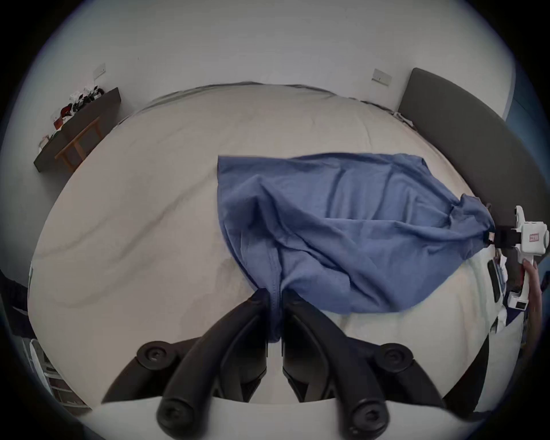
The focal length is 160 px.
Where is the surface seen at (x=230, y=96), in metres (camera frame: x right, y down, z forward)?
(-0.213, -0.596, 0.612)

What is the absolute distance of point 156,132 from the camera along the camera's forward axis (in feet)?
1.30

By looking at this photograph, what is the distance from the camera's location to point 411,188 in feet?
1.00

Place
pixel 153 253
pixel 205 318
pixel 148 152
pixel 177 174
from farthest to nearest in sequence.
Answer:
pixel 148 152 > pixel 177 174 > pixel 153 253 > pixel 205 318

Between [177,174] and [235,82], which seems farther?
[235,82]

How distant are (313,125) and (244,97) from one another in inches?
15.57

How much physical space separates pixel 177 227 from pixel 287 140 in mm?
310

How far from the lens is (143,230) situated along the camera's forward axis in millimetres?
208

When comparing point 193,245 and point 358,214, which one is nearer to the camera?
point 193,245

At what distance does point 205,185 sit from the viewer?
266 millimetres

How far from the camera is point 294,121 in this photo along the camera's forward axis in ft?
1.47

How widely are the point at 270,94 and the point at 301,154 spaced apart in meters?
0.57

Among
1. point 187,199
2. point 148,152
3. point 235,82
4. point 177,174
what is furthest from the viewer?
point 235,82

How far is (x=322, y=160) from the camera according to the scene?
32.3 cm

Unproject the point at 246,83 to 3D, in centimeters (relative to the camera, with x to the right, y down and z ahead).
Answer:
(-19.1, -91.4, 81.9)

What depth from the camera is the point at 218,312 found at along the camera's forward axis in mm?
163

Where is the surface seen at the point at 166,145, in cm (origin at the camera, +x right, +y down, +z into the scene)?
(-29.3, -20.3, 34.5)

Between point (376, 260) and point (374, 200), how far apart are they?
134 millimetres

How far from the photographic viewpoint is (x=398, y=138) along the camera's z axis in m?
0.53

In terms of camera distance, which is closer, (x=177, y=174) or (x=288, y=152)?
(x=177, y=174)

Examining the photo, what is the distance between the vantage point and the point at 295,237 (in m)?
0.18

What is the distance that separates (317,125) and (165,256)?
0.52 metres

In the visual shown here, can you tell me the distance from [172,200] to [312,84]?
1.17m
